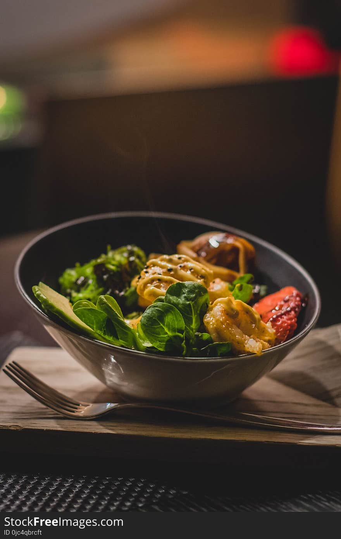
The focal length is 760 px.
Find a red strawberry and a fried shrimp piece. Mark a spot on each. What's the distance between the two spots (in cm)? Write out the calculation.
Red strawberry: at (281, 311), depth ≈ 50.2 cm
Fried shrimp piece: at (168, 276), depth ≈ 48.8 cm
Gap in the image plane ≈ 7.9 cm
Depth gap = 50.2 - 48.8 = 1.4 cm
Distance = √(gap in the image plane² + depth gap²) = √(7.9² + 1.4²) = 8.0 cm
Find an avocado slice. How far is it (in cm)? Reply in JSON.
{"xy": [62, 310], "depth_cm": 45.4}
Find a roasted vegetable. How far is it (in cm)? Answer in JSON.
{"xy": [220, 254], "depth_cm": 56.3}
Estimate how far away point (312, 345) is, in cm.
55.1
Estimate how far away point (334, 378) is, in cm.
51.6
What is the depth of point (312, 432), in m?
0.463
